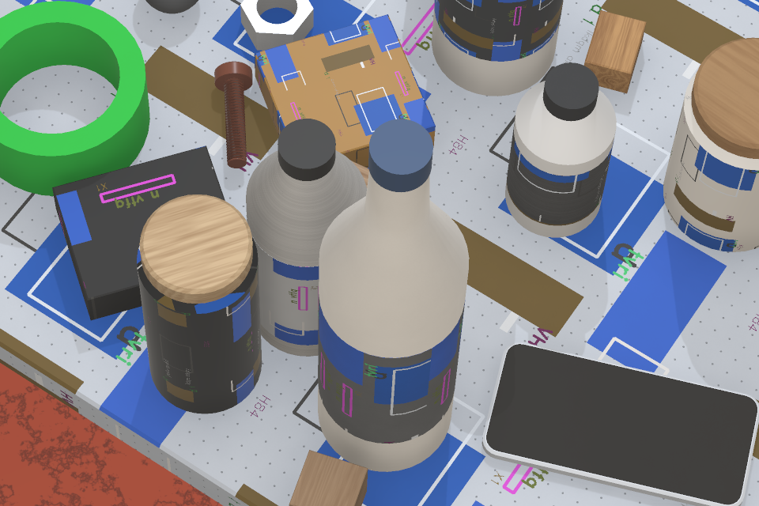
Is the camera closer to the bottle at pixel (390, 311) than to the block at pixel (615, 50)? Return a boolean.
True
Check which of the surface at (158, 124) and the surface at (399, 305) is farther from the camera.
surface at (158, 124)
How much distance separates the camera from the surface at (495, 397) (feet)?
4.9
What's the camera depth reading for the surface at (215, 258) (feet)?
4.5
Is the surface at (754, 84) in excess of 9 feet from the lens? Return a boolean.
False
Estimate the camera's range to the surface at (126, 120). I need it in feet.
5.0
